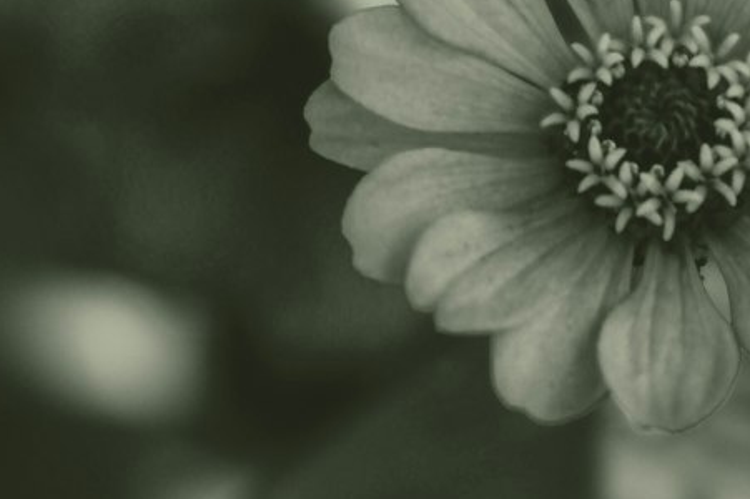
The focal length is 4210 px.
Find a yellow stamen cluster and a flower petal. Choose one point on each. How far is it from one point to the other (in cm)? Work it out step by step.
Yellow stamen cluster: at (664, 122), depth ~ 37.9 cm
Flower petal: at (433, 198), depth ~ 36.7 cm
Difference in the image plane ~ 2.1 cm
Depth difference = 37.9 - 36.7 = 1.2 cm
Straight-line distance = sqrt(difference in the image plane**2 + depth difference**2) = sqrt(2.1**2 + 1.2**2) = 2.4 cm
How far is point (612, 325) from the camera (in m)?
0.358
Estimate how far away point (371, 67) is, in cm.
35.9
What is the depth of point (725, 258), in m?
0.374
